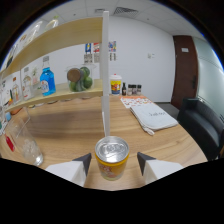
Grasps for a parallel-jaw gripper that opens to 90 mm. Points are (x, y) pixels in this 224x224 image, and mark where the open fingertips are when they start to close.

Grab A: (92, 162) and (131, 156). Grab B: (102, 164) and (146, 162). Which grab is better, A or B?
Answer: A

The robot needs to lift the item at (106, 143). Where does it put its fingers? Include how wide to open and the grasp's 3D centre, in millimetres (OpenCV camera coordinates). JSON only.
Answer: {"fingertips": [[90, 157], [133, 157]], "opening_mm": 74, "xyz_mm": [0, 79, 137]}

